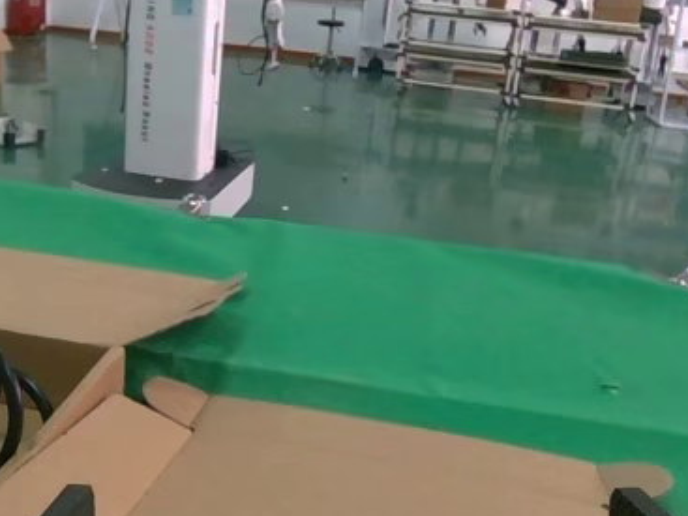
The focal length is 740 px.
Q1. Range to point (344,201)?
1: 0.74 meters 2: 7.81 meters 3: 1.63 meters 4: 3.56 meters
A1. 4

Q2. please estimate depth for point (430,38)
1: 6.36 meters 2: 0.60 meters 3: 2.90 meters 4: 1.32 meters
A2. 1

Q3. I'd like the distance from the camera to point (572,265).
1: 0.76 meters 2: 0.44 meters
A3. 1

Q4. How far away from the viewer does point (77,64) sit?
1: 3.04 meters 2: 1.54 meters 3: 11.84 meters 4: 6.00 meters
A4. 4

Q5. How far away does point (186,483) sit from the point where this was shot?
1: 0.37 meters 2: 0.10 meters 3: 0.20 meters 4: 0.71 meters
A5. 1

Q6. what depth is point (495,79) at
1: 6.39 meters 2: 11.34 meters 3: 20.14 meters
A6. 1

